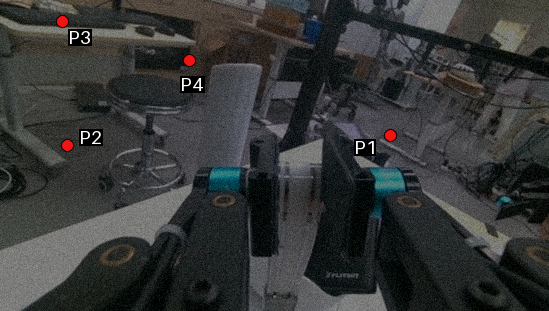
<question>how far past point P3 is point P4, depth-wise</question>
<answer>roughly 5.2 feet</answer>
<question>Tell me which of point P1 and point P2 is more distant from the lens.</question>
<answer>point P1</answer>
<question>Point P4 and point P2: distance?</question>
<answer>roughly 4.9 feet</answer>
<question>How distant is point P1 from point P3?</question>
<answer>roughly 9.8 feet</answer>
